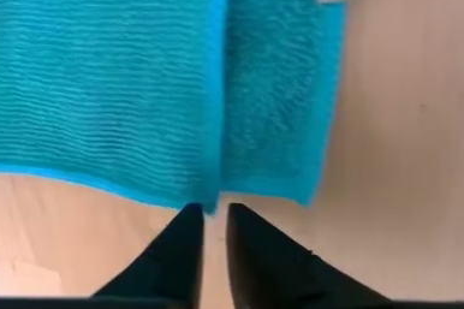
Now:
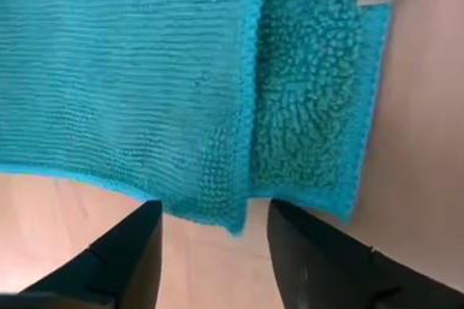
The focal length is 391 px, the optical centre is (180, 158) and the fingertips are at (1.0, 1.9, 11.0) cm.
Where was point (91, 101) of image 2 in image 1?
[51, 93]
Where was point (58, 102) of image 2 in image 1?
[14, 95]
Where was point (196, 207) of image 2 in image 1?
[169, 194]
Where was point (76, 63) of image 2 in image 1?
[33, 53]
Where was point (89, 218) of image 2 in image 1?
[48, 212]
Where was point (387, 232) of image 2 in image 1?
[344, 213]
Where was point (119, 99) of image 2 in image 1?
[82, 90]
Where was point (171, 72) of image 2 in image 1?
[136, 63]
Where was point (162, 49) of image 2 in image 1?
[127, 40]
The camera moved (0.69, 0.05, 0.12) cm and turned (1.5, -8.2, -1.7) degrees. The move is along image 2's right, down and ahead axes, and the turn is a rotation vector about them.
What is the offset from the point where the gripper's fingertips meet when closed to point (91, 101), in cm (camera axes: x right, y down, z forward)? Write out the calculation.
In image 1: (51, 93)
Lens distortion: small
With the camera's turn undone = (51, 93) rotated by (-1.5, 8.2, 1.7) degrees = (113, 103)
Disparity in x = 113 - 91 = 22 px
Pixels from centre = 113 - 180 = -67 px
Depth = (focal length * move right - pixels from centre * move ahead) / disparity = (391 * 0.69 - (-67) * 0.12) / 22 = (269.79 - (-8.04)) / 22 = 277.83 / 22 = 12.6 cm
Right of the camera = (x - centre x) * depth / focal length = (91 - 180) * 12.6 / 391 = -2.9 cm
Down from the camera = (y - centre y) * depth / focal length = (101 - 158) * 12.6 / 391 = -1.8 cm
Offset = (right, down, depth) - fingertips = (-2.9, -1.8, 12.6) - (1.0, 1.9, 11.0) = (-3.9, -3.7, 1.6) cm
Would closing now pinch that exact spot? no
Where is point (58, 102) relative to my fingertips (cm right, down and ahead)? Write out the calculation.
In image 1: (14, 95)
Lens distortion: small
With the camera's turn undone = (14, 95) rotated by (-1.5, 8.2, 1.7) degrees = (79, 104)
Disparity in x = 79 - 58 = 21 px
Pixels from centre = 79 - 180 = -101 px
Depth = (focal length * move right - pixels from centre * move ahead) / disparity = (391 * 0.69 - (-101) * 0.12) / 21 = (269.79 - (-12.12)) / 21 = 281.91 / 21 = 13.4 cm
Right of the camera = (x - centre x) * depth / focal length = (58 - 180) * 13.4 / 391 = -4.2 cm
Down from the camera = (y - centre y) * depth / focal length = (102 - 158) * 13.4 / 391 = -1.9 cm
Offset = (right, down, depth) - fingertips = (-4.2, -1.9, 13.4) - (1.0, 1.9, 11.0) = (-5.2, -3.8, 2.4) cm
Would closing now pinch that exact spot? no
